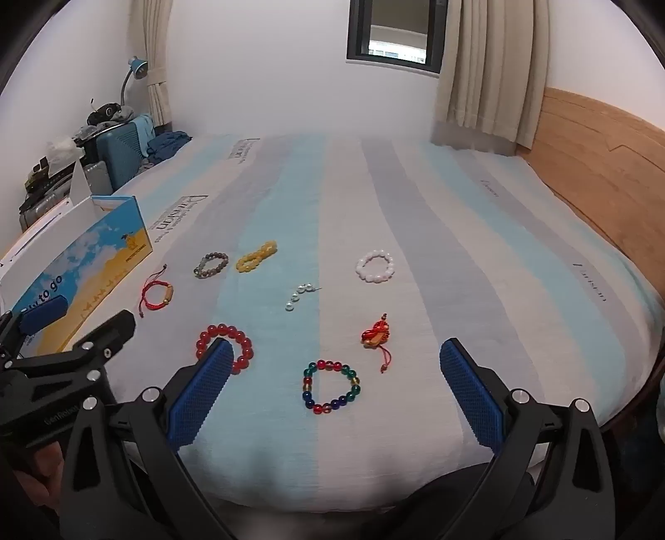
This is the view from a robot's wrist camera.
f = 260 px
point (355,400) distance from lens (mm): 246
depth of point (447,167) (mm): 959
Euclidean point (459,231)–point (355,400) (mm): 461
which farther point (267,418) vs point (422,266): point (422,266)
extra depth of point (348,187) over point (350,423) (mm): 490
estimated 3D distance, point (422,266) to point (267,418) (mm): 336
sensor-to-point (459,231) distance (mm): 548
